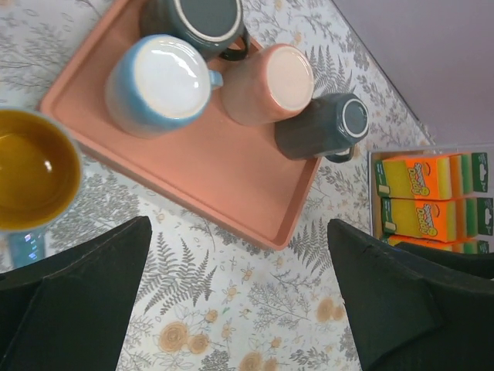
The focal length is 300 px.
Would a rule saying the gripper must be to the left of the light blue mug at (158,88), in the camera's view, be satisfied?
Options: no | yes
no
Which direction of camera yaw, left or right, would take the light blue mug at (158,88) farther from the middle of the image?
Options: left | right
right
